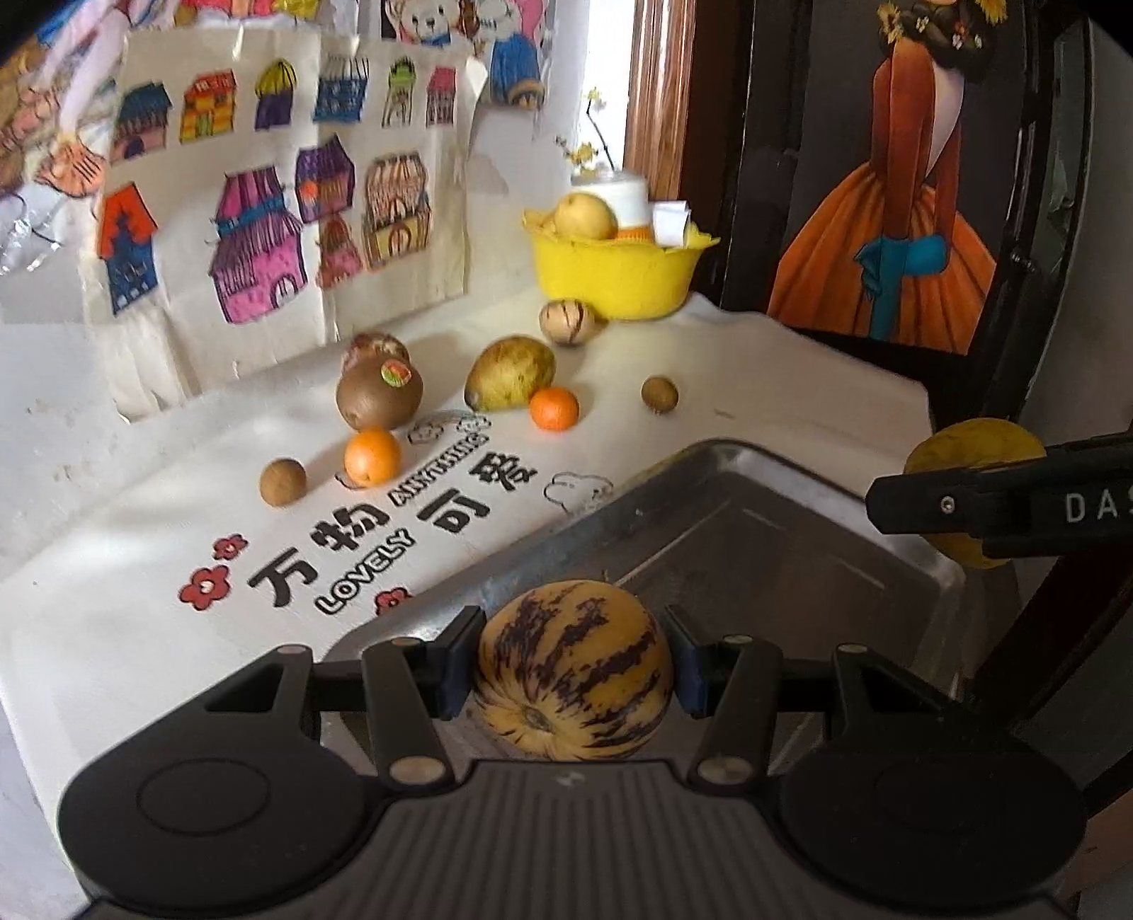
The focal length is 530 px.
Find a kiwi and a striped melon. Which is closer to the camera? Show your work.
Kiwi: at (379, 391), depth: about 31.7 cm
Striped melon: at (576, 666), depth: about 10.9 cm
Comparison: 10.9 < 31.7
Closer: striped melon
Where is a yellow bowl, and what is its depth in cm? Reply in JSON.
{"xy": [631, 279], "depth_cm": 48.4}
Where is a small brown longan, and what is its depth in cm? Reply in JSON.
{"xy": [285, 477], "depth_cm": 26.9}
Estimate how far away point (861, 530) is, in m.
0.287
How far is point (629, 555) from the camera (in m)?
0.271
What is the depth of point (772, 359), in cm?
50.4
